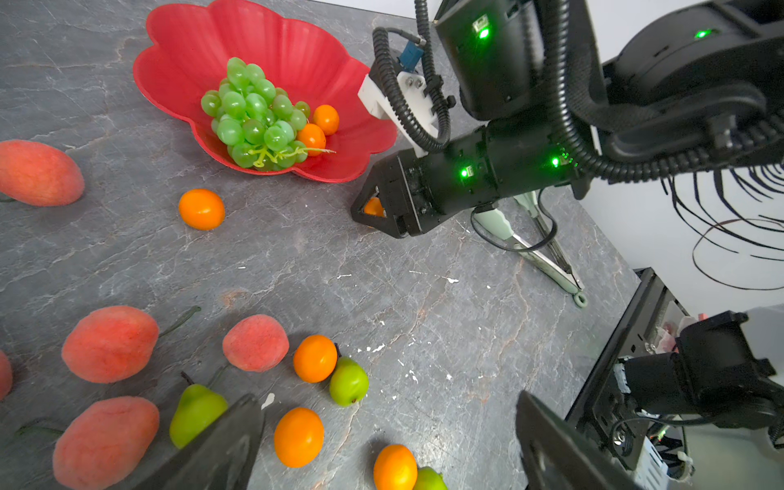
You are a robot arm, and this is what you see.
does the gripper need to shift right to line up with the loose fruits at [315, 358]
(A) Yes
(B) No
(B) No

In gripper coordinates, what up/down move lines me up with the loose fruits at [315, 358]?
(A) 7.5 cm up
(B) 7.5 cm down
(B) 7.5 cm down

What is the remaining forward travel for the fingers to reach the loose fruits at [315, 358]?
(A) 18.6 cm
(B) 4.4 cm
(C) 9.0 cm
(C) 9.0 cm

